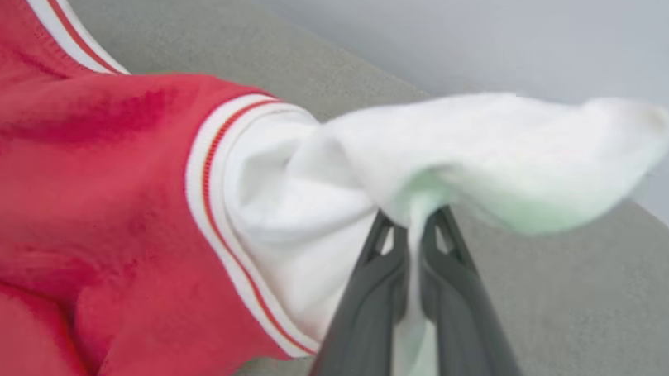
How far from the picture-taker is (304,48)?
35.9cm

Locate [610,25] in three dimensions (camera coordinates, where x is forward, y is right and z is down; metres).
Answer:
(0.368, 0.285, -0.171)

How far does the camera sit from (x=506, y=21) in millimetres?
426

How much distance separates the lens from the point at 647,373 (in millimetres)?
286

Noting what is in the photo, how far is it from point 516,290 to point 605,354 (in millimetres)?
91

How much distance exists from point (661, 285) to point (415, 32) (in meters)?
0.391

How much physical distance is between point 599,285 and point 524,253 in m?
0.075

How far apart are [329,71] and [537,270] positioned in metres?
0.242

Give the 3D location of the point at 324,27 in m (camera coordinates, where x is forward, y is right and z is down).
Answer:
(0.553, -0.013, -0.219)

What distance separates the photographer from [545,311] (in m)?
0.292

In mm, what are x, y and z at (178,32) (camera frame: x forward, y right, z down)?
(346, -124, -126)

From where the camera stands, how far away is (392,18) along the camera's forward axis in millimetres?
498

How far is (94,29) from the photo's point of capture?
337 millimetres

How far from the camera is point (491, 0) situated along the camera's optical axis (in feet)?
1.357

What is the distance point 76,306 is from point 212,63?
0.192 m

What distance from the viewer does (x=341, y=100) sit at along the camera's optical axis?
13.38 inches

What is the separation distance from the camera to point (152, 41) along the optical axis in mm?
339
